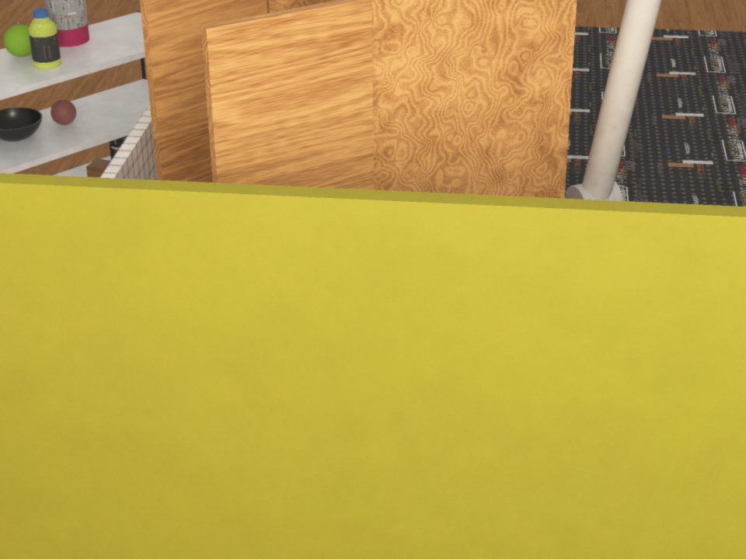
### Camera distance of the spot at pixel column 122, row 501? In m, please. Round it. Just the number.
1.5

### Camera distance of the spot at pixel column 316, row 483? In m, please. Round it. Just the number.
1.4

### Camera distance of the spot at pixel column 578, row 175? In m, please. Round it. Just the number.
2.5

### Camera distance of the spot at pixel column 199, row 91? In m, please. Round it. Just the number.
2.0

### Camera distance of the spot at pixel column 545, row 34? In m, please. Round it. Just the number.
1.7

